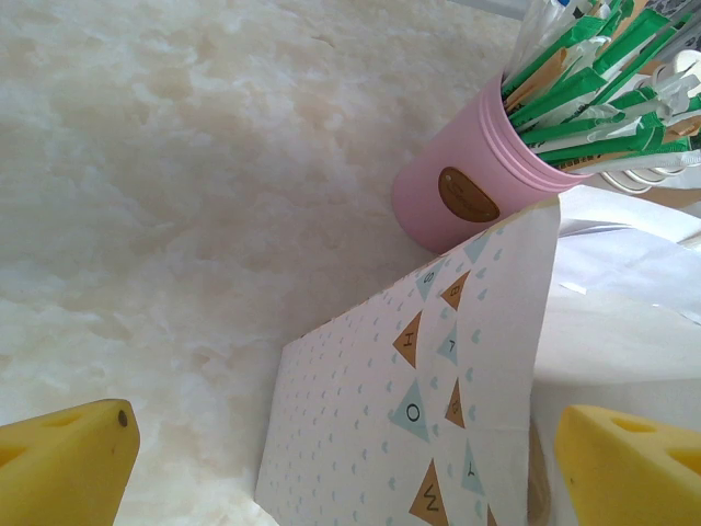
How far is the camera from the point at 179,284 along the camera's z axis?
1.065 feet

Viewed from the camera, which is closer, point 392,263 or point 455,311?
point 455,311

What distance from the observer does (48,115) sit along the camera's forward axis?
329 millimetres

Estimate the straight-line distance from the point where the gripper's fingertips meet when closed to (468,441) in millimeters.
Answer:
29

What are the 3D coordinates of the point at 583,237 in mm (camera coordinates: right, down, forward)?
(72, -9, 129)

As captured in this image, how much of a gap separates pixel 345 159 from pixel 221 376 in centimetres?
23.2

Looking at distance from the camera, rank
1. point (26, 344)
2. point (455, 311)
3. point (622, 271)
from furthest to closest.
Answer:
point (26, 344) → point (622, 271) → point (455, 311)

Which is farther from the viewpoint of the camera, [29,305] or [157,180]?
[157,180]

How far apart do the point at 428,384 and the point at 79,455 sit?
85 mm

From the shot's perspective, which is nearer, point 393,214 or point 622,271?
point 622,271

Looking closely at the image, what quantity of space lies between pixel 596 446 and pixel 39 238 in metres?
0.344

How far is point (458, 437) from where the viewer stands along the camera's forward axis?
0.338 ft

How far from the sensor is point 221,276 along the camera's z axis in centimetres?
33.9

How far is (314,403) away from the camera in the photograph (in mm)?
214

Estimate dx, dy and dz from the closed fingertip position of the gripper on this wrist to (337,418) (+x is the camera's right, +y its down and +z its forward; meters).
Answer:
(-0.003, 0.029, 0.087)

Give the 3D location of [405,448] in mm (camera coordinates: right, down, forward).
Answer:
(18, 52, 123)

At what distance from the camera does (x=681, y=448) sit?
0.071 meters

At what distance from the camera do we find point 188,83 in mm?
383

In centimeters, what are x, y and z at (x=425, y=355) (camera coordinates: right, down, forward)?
(2.5, 2.7, 13.0)

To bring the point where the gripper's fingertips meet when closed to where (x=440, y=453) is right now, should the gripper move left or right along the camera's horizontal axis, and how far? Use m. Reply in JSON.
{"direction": "right", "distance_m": 0.024}

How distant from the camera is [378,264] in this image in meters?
0.397

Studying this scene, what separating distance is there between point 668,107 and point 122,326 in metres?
0.363

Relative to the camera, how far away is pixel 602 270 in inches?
5.75

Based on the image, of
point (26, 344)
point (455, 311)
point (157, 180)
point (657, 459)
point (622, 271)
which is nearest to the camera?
point (657, 459)

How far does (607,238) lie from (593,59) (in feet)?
0.494

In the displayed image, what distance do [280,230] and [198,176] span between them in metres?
0.081

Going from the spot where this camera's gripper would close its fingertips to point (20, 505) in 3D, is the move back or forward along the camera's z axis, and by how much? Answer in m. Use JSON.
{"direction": "back", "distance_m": 0.031}
